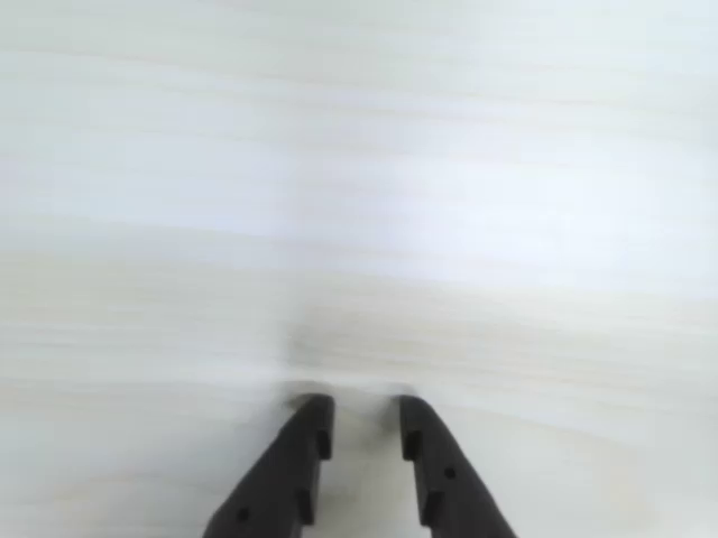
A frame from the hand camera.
> If I drew a straight line from the point at (436, 242) to the point at (235, 90), how long would it be (m)?
0.076 meters.
> How far does the camera sit from the point at (110, 157) (m)?
0.117 meters.
> The point at (231, 349) from the point at (131, 91), distance (m)?
0.083 meters.
> I'd like the distance from the camera to the point at (235, 90). I need it in m.
0.116 meters.
> What's the distance from my viewpoint to the point at (189, 133) (m)?
0.117 meters.
